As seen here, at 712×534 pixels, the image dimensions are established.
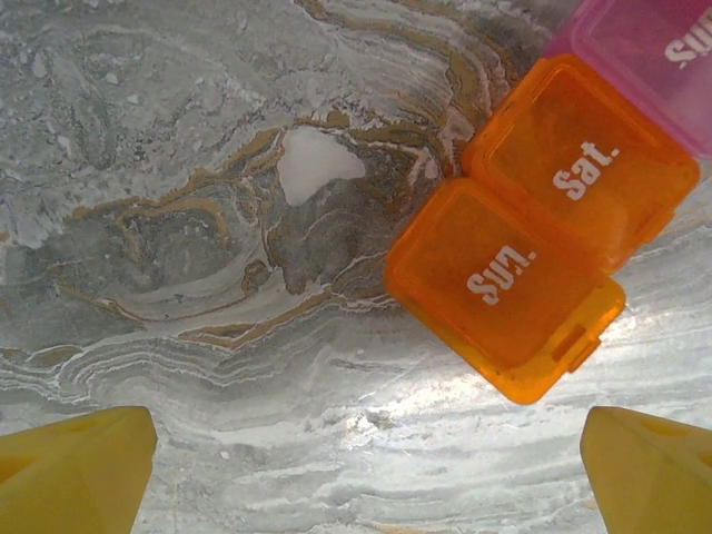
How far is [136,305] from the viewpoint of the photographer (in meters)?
0.12

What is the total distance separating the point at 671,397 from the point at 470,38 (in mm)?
110

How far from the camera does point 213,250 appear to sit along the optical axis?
11.6cm

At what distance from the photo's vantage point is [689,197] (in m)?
0.11

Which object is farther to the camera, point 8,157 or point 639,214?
point 8,157

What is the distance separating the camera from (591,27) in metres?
0.08

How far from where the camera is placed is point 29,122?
0.11 m

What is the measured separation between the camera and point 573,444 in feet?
0.41

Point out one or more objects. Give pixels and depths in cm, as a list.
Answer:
- marbled table [167, 223]: 11.5 cm
- pill box [556, 223]: 9.1 cm

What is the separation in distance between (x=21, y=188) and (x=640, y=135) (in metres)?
0.15

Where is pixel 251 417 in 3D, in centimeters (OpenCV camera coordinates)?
(-3.2, 4.4, 12.7)

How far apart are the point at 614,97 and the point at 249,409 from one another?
0.389 feet

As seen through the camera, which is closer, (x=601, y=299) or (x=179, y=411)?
(x=601, y=299)

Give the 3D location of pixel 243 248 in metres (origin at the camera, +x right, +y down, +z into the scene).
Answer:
(-0.031, -0.005, 0.116)

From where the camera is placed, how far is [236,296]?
0.12m

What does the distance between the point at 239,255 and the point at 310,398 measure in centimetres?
4.5

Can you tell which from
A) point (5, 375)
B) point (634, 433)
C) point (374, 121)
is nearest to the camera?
point (634, 433)

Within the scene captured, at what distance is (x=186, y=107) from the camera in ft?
0.35
